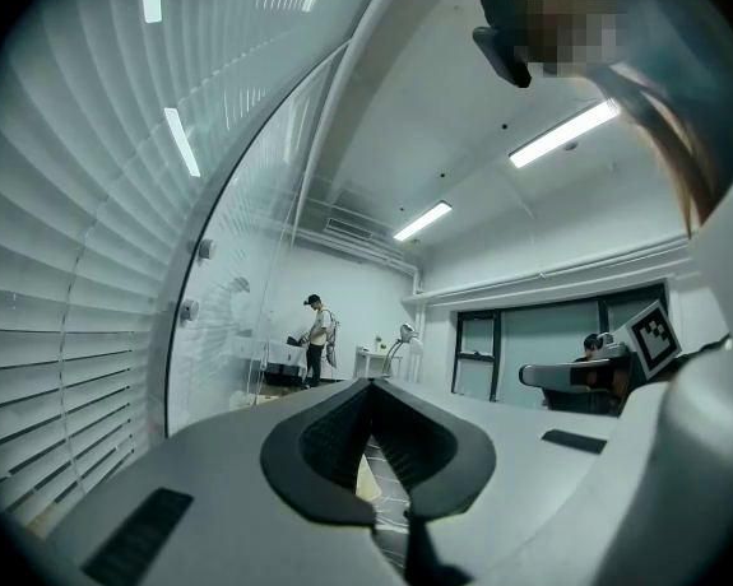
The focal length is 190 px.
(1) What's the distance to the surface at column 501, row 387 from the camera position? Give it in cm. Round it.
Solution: 272 cm
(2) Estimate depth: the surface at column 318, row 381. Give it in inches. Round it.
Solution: 128 in
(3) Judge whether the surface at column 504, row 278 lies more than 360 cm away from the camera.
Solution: no
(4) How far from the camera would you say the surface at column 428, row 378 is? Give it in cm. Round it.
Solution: 390 cm
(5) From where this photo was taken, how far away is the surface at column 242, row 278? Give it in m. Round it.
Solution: 0.65 m
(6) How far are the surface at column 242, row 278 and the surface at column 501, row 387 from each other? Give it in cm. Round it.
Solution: 385 cm
